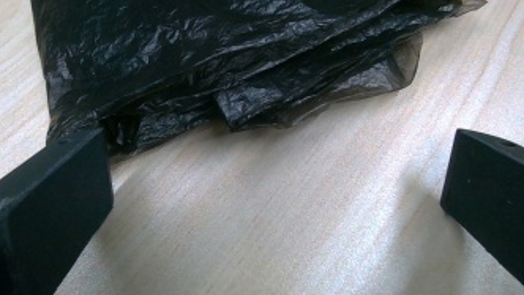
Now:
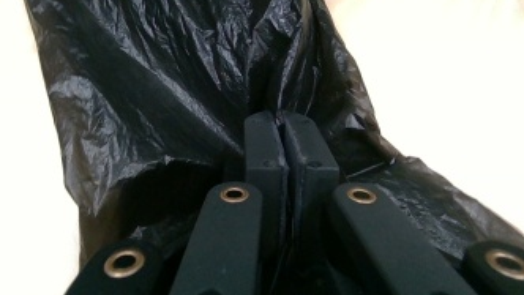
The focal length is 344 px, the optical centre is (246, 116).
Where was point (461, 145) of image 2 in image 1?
[520, 99]
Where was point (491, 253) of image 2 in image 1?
on the gripper
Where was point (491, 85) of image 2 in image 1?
out of view
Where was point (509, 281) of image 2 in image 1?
on the gripper
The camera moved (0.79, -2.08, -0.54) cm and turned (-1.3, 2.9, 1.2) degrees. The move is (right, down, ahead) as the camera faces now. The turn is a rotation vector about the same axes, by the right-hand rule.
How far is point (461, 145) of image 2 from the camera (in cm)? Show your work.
Same point in image 1: (520, 99)
Lens distortion: small
Without the rotation = (520, 99) rotated by (1.3, -2.9, -1.2) degrees = (493, 87)
Shift in y = 87 - 145 = -58 px
Pixels from centre = 87 - 116 = -29 px
Depth = (focal length × move down - pixels from centre × move ahead) / shift = (344 × (-2.08) - (-29) × (-0.54)) / (-58) = (-715.52 - 15.66) / (-58) = -731.18 / (-58) = 12.6 cm
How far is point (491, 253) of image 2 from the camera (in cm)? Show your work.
Same point in image 1: it moves with the camera, so can't triangulate
Depth by eye ≈ 5.8 cm
